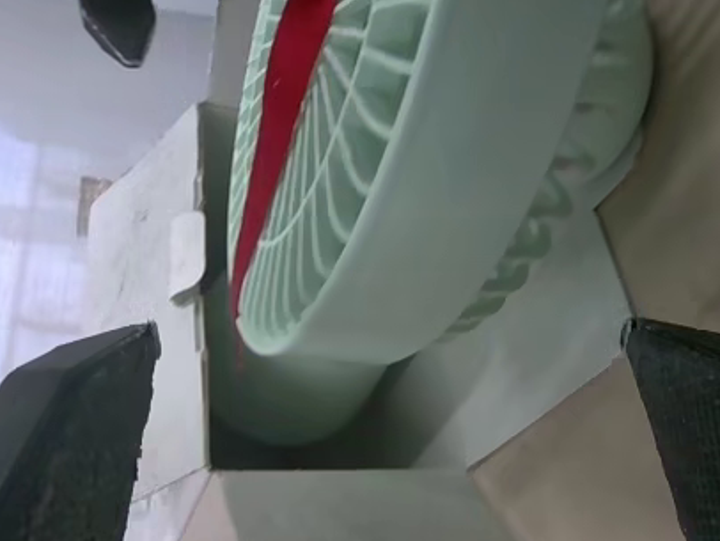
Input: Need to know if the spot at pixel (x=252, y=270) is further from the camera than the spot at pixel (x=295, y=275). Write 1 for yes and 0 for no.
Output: 1
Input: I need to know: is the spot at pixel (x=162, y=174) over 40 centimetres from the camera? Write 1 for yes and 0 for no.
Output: 0
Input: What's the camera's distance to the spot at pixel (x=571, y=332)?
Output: 18.0 centimetres
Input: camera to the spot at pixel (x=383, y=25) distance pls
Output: 10.5 centimetres
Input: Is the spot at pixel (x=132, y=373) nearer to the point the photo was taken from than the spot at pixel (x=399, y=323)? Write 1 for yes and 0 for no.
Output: 1
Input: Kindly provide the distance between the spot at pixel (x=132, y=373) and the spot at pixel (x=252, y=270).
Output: 7.8 centimetres
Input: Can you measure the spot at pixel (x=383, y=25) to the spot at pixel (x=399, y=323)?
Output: 4.6 centimetres
